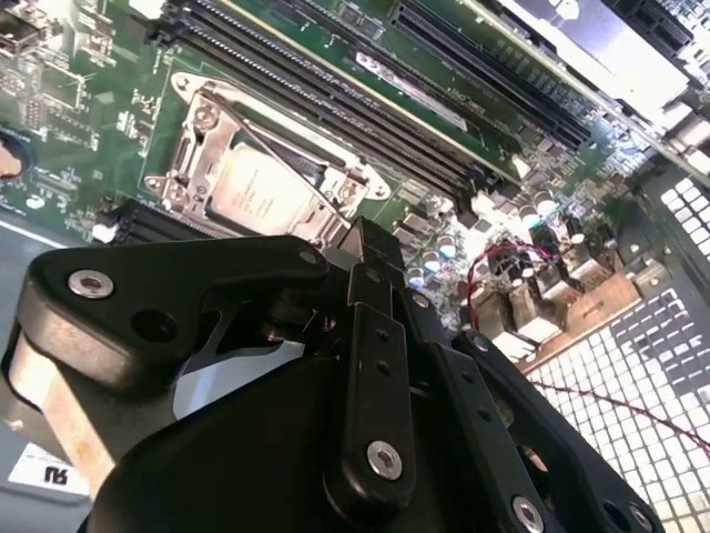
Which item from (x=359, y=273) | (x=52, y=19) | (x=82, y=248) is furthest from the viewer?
(x=52, y=19)

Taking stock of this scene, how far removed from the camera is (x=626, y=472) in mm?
168

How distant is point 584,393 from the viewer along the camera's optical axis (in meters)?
0.20

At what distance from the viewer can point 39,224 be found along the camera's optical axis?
0.23m

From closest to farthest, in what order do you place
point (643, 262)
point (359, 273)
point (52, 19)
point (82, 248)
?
1. point (82, 248)
2. point (359, 273)
3. point (52, 19)
4. point (643, 262)

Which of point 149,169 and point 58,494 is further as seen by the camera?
point 149,169

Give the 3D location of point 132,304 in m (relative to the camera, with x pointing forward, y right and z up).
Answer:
(0.071, -0.036, -0.006)

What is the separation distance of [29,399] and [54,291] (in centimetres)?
2.2

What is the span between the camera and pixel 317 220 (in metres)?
0.21

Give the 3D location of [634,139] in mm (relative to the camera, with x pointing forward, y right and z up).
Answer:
(178, 114, 52)

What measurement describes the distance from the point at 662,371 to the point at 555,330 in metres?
0.05

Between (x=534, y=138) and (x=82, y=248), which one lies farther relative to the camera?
(x=534, y=138)

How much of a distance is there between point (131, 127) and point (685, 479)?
0.26 meters

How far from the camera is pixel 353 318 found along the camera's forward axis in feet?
0.32

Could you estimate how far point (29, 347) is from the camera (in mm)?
68

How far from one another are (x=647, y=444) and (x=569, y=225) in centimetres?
9.6

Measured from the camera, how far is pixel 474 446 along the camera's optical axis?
7.2cm

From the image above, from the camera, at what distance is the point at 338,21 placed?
0.512 feet

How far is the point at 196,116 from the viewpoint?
181 mm

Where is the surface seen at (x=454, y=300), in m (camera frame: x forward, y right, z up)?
(0.251, 0.057, -0.020)

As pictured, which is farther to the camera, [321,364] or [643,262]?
[643,262]

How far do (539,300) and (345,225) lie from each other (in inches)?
4.20

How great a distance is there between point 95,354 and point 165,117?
0.495 ft
